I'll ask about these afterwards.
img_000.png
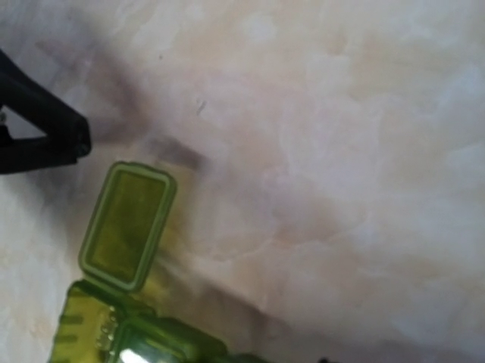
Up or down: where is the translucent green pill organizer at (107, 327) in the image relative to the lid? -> Down.
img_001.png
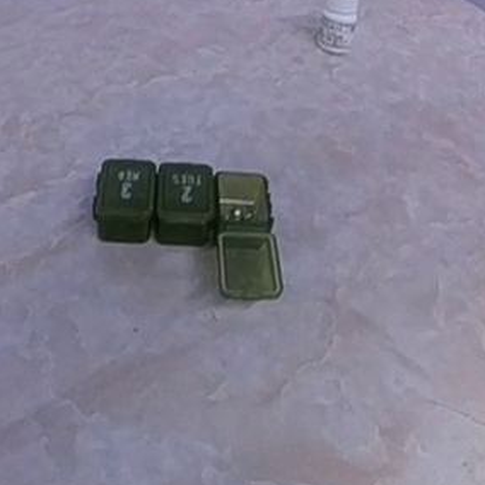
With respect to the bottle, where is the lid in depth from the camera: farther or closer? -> Closer.
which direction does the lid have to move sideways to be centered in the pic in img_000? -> Right.
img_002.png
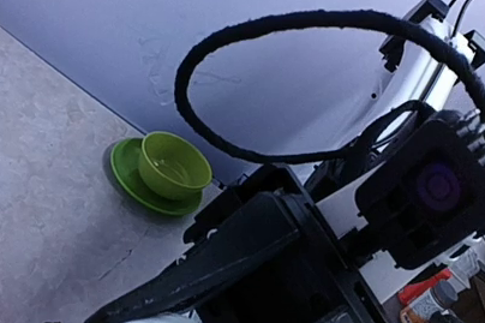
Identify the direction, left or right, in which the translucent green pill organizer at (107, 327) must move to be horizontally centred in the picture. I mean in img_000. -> Right.
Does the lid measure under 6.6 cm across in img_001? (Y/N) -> Y.
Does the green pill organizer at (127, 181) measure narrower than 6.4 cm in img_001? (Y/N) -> Y.
